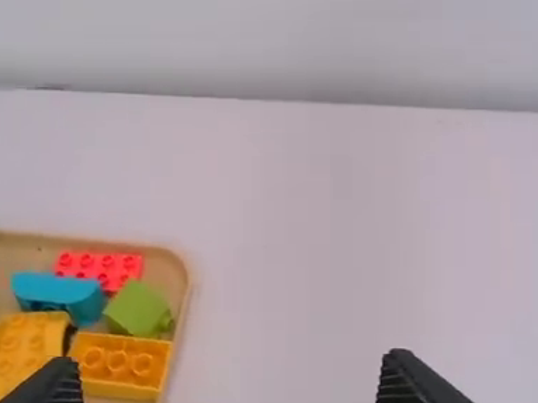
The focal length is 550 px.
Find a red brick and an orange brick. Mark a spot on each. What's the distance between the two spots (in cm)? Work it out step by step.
Red brick: at (99, 270), depth ≈ 39.9 cm
Orange brick: at (120, 362), depth ≈ 33.8 cm
Difference across the image ≈ 5.5 cm
Depth difference = 39.9 - 33.8 = 6.1 cm
Distance = sqrt(difference across the image^2 + depth difference^2) = sqrt(5.5^2 + 6.1^2) = 8.2 cm
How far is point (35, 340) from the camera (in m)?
0.346
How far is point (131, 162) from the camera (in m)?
0.496
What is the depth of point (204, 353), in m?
0.358
